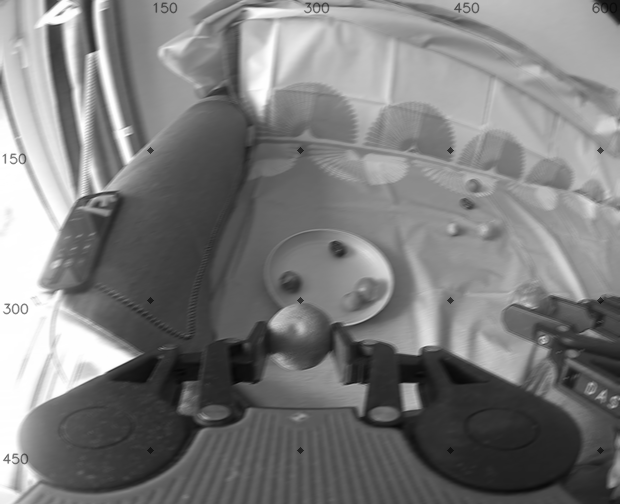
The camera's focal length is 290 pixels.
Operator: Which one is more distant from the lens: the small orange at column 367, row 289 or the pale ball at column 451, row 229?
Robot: the pale ball
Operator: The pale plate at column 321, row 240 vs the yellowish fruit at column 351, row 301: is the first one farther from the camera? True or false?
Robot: true
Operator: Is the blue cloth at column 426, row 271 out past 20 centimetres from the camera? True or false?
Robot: true
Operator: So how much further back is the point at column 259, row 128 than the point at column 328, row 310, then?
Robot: 27.9 centimetres
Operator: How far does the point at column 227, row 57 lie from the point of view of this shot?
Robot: 60.2 centimetres
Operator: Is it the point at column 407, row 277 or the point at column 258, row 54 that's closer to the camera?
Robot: the point at column 407, row 277
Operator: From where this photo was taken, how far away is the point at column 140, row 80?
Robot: 77.4 centimetres
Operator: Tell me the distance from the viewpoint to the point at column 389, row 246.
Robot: 53.0 centimetres
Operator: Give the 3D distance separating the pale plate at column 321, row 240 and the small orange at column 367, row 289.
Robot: 13.3 centimetres
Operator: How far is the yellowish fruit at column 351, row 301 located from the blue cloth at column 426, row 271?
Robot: 16.9 centimetres
